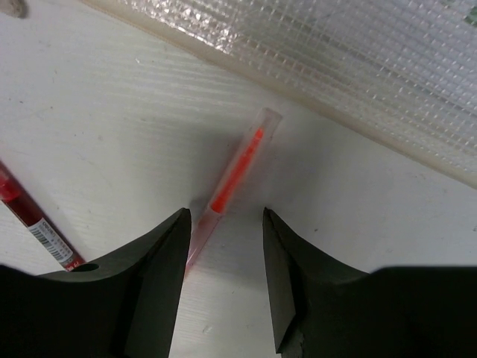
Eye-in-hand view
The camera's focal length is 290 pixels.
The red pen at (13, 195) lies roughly 11.5 cm from the fingertips.
